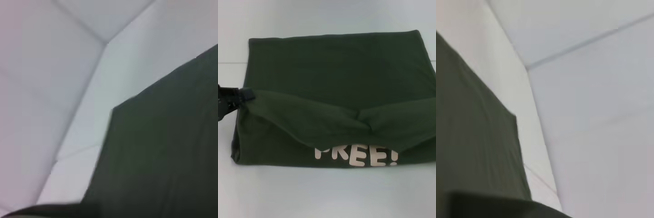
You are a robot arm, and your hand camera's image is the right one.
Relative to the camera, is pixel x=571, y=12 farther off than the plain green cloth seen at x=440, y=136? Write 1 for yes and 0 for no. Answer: 1
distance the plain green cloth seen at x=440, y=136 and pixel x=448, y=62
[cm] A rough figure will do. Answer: 16cm
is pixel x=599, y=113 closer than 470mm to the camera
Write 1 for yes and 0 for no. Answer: 0
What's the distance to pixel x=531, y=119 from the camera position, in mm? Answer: 981mm
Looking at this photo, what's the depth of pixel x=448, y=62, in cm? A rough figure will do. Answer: 47cm
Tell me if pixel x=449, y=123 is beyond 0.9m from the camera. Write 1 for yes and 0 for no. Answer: 0
